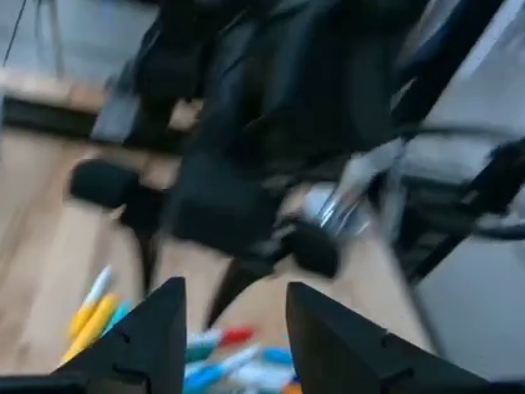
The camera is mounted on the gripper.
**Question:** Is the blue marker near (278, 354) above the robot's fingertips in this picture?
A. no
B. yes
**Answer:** A

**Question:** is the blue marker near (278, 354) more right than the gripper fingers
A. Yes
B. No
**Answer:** A

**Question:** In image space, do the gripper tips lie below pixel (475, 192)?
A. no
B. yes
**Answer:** B

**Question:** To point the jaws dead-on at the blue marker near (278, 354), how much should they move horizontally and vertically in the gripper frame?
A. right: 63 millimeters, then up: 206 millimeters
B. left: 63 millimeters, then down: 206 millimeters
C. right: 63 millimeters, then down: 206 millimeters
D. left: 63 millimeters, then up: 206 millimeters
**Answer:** C

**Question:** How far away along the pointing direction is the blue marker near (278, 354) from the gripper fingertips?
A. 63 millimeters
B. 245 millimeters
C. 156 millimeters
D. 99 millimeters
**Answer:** B

